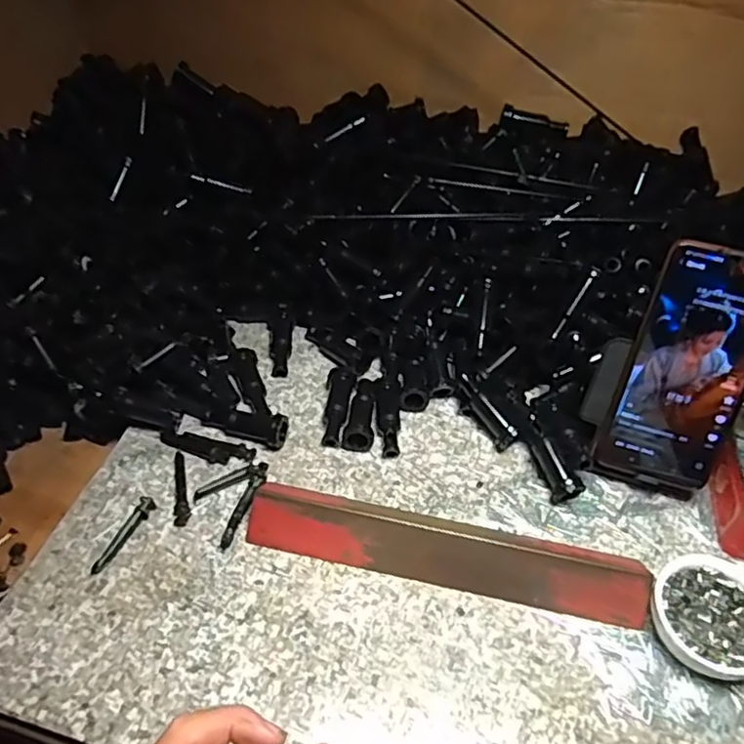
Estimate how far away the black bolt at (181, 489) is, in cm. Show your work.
Opposite edges: (181, 453), (181, 527)
Actual size: about 5.3 cm
Size in pixels = 527 - 453 = 74 px
Focal length: about 640 px
Distance from the camera = focal length * actual size / size in pixels = 640 * 5.3 / 74 = 45.8 cm
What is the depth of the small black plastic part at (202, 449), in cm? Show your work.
Opposite edges: (159, 437), (254, 458)
Actual size: about 7.2 cm
Size in pixels = sqrt((254 - 159)^2 + (458 - 437)^2) = 97 px
Distance from the camera = focal length * actual size / size in pixels = 640 * 7.2 / 97 = 47.5 cm
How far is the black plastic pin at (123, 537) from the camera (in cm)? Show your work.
Opposite edges: (151, 498), (90, 575)
Actual size: about 6.5 cm
Size in pixels = sqrt((151 - 90)^2 + (575 - 498)^2) = 98 px
Distance from the camera = focal length * actual size / size in pixels = 640 * 6.5 / 98 = 42.4 cm
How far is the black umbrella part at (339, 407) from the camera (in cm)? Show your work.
Opposite edges: (345, 367), (323, 446)
Actual size: about 6.5 cm
Size in pixels = sqrt((345 - 323)^2 + (446 - 367)^2) = 82 px
Distance from the camera = focal length * actual size / size in pixels = 640 * 6.5 / 82 = 50.7 cm
